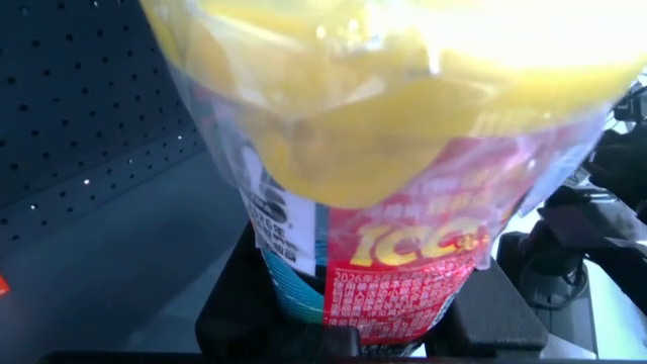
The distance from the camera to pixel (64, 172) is 323 mm.
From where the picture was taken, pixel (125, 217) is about 378 mm away.
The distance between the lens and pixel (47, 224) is 331 mm.
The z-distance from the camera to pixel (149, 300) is 324 mm.
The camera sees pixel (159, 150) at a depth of 413 mm.
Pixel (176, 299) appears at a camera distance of 328 mm.
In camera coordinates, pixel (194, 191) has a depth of 428 mm.
